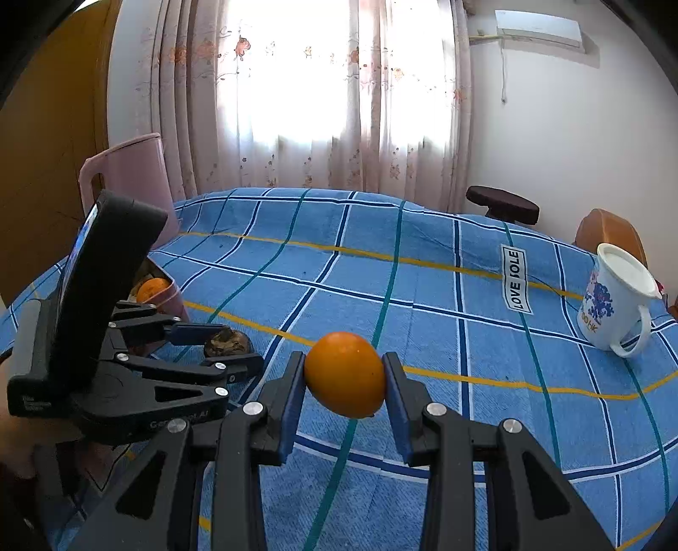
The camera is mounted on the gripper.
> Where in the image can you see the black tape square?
I can't tell, because I don't see any black tape square.
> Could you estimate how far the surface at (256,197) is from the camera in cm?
Somewhere near 40.8 cm.
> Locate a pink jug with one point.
(133,182)
